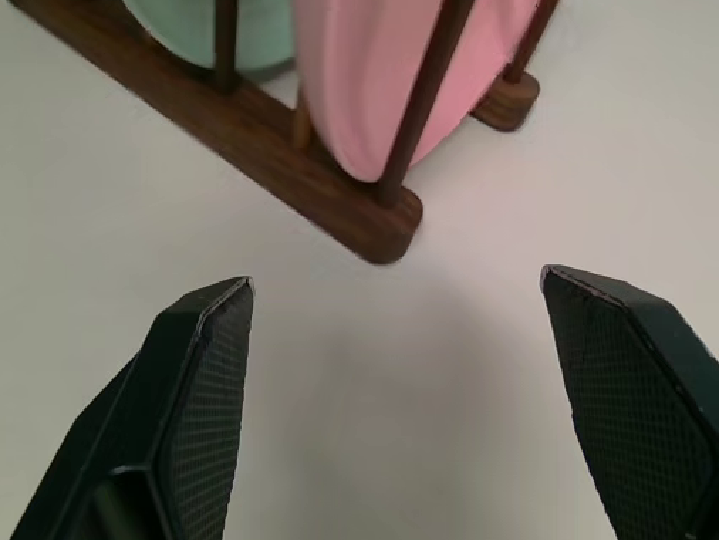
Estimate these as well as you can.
Input: How far does the spot at pixel (377, 304) lie from the point of view of this shot?
Output: 18.6 cm
Input: Tell me how far it is between the spot at pixel (211, 407) and the spot at pixel (377, 304).
Output: 11.5 cm
Input: For the spot at pixel (652, 304) and the spot at pixel (321, 245), whose distance to the camera is larger?
Output: The spot at pixel (321, 245)
Input: The spot at pixel (175, 310) from the spot at pixel (127, 378), distance?
Output: 1.4 cm
